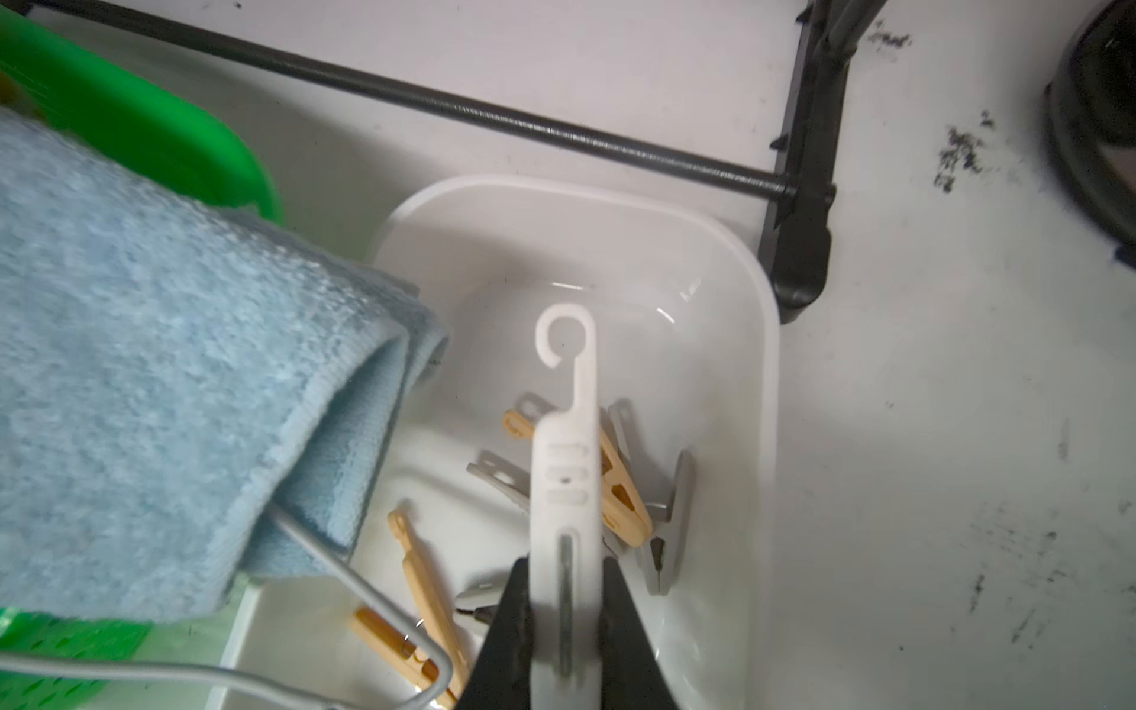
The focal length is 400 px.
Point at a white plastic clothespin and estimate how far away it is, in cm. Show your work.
Pixel: (565, 555)
Edge pixels: (531, 506), (600, 507)
Size in pixels = √((600 - 531)² + (507 - 506)²) = 69 px
Physical size ≈ 1.4 cm
Distance from the camera = focal length × physical size / size in pixels = 400 × 1.4 / 69 = 8.1 cm
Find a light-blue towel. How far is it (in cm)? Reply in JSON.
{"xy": [210, 358], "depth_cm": 9.1}
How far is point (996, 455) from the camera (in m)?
0.199
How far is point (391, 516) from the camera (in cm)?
18.5
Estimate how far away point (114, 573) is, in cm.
8.9
